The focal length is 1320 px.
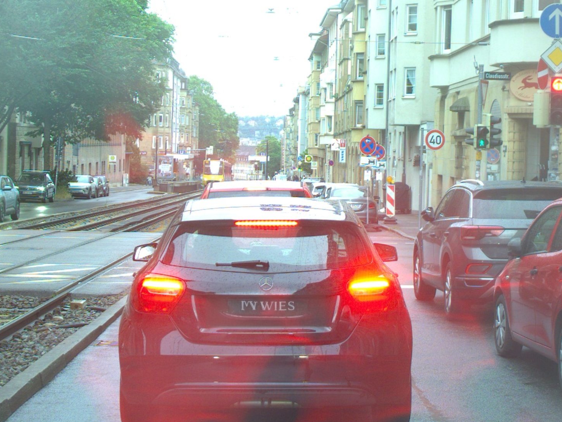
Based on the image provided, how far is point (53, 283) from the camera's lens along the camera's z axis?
18282mm

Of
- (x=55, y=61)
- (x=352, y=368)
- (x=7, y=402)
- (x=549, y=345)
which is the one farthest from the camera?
(x=55, y=61)

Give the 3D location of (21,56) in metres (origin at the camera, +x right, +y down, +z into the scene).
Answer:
(-10.74, -6.35, 54.75)

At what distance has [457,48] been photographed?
48.5 metres

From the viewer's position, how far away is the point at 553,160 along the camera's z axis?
39.0 metres

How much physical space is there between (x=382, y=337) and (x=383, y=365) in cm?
16

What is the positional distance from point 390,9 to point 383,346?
66001mm

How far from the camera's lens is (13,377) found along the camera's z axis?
10.1 metres

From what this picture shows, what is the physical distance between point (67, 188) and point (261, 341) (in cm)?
7110

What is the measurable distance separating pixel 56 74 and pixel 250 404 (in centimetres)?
5273

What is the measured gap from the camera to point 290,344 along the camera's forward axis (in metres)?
7.54

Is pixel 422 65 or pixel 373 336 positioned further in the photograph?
pixel 422 65

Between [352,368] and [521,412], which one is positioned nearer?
[352,368]

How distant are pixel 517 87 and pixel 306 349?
29.3 metres

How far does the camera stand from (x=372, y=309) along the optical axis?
7.58 metres

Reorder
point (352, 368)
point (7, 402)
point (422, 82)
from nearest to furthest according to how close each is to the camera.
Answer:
point (352, 368) → point (7, 402) → point (422, 82)

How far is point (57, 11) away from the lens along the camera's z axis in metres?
57.4

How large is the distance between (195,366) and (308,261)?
2.89ft

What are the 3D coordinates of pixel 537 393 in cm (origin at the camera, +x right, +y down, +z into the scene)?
(189, 134, 977)

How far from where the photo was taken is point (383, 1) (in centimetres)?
7268

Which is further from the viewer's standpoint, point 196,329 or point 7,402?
point 7,402

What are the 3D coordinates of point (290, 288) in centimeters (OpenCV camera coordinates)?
(5, 44, 756)

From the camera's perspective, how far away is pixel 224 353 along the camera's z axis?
299 inches
